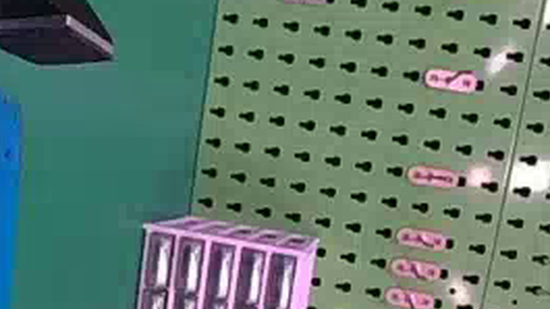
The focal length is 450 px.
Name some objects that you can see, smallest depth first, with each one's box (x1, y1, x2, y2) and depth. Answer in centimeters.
- pink pegboard hook: [423, 68, 484, 93]; 68.7 cm
- pink pegboard hook: [409, 166, 465, 189]; 70.7 cm
- pink pegboard hook: [396, 228, 452, 251]; 71.9 cm
- pink pegboard hook: [390, 259, 444, 282]; 72.4 cm

